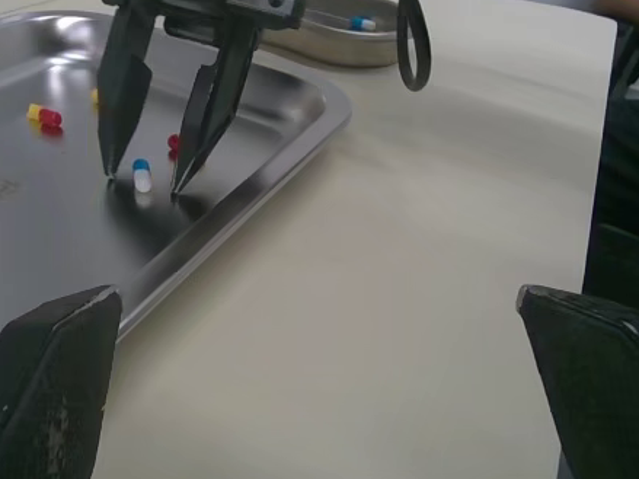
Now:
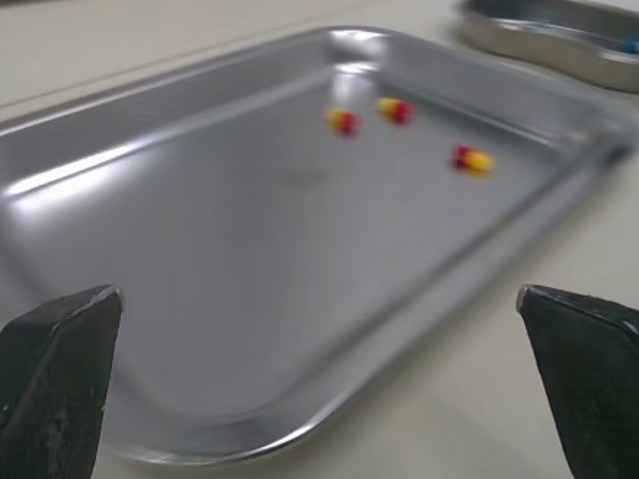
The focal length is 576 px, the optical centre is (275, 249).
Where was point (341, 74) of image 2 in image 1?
[52, 67]
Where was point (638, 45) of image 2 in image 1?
[359, 22]
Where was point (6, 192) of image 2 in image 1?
out of view
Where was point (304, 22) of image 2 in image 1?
[19, 10]
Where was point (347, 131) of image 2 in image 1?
[53, 130]
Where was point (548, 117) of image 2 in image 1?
[266, 96]
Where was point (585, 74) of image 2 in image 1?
[309, 52]
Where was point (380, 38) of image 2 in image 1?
[92, 24]
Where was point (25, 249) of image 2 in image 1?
out of view
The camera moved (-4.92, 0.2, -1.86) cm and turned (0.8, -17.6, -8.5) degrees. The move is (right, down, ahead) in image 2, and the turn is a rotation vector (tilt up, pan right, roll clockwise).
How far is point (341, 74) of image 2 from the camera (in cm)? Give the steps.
Match in image 1: (52, 67)
Lens distortion: small
With the camera's turn undone = (52, 67) rotated by (-0.8, 17.6, 8.5) degrees = (265, 70)
Shift in x = 265 - 341 = -76 px
Pixels from centre = 265 - 275 = -10 px
Depth = (focal length · move right - pixels from centre · move ahead) / shift = (576 · (-4.92) - (-10) · (-1.86)) / (-76) = (-2833.92 - 18.6) / (-76) = -2852.52 / (-76) = 37.5 cm
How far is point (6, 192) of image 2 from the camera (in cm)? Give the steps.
Match in image 1: out of view, so can't triangulate
Depth ≈ 25.3 cm
